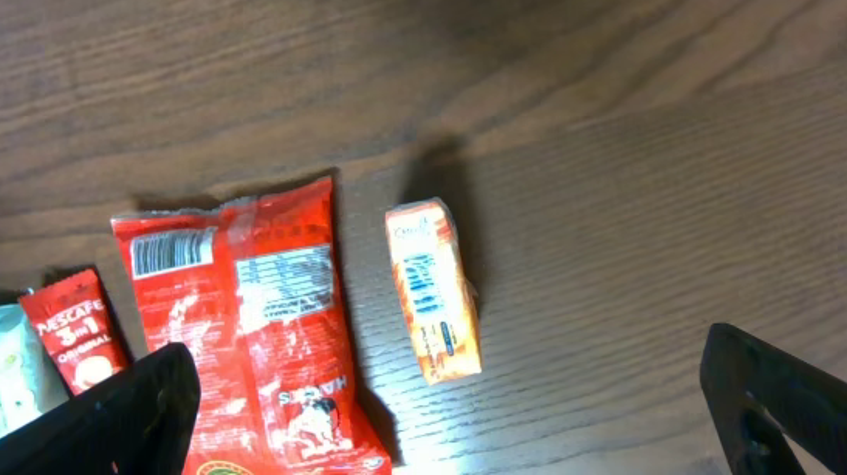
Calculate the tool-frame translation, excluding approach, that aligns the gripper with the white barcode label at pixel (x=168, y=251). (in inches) Left 5.0 inches / down 2.0 inches.
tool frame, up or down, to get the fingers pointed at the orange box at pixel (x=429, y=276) Down.
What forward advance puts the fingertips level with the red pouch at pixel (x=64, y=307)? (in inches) 5.4 inches.
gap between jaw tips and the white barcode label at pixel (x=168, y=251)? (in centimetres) 18.9 centimetres.
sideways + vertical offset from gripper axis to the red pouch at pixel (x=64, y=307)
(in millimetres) Left 194 millimetres / down 89 millimetres.
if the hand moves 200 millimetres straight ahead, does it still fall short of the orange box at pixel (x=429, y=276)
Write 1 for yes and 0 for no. 0
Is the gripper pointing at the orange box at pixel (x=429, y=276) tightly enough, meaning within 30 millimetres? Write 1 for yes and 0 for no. 0
